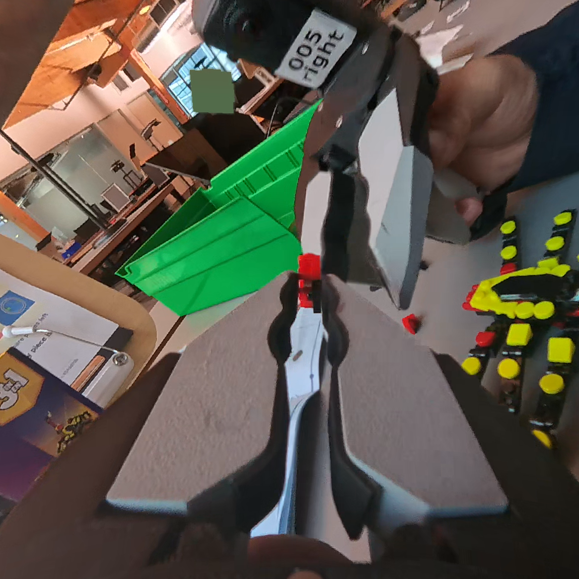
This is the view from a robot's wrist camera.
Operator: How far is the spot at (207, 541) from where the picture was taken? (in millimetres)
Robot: Approximately 57 mm.
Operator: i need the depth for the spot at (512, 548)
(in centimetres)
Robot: About 5.4 cm.
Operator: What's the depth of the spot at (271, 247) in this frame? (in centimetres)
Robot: Close to 39.9 cm.
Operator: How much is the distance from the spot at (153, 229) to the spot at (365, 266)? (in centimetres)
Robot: ~215.2 cm
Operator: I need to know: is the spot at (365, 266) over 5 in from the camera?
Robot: Yes.
